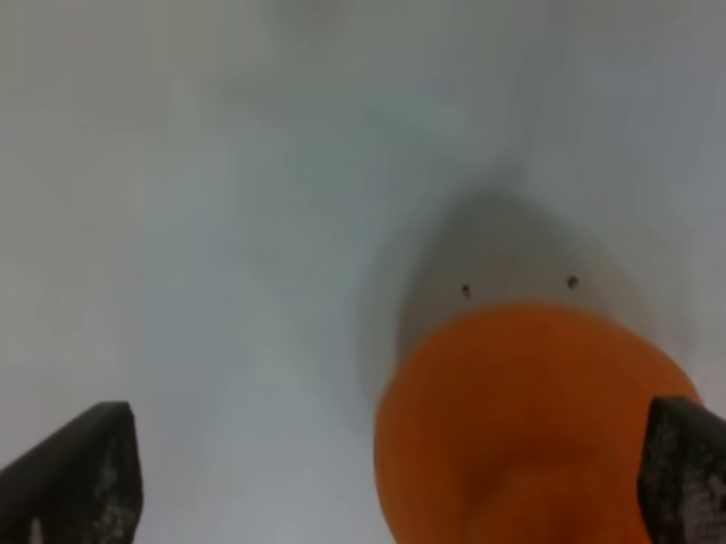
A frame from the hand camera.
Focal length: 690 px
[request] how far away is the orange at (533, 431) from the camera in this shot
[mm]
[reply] 172 mm.
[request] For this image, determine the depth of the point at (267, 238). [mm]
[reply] 216 mm.
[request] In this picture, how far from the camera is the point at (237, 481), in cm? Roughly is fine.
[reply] 23 cm.
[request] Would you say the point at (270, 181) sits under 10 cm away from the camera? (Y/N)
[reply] N.
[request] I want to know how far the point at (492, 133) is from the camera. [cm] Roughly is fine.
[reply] 21 cm.
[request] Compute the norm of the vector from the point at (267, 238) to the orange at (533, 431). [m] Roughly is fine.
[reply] 0.10 m.
